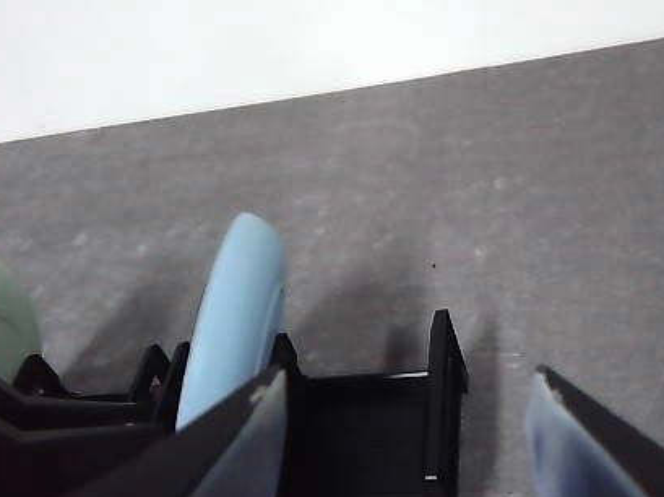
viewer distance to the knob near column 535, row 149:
Not in this picture
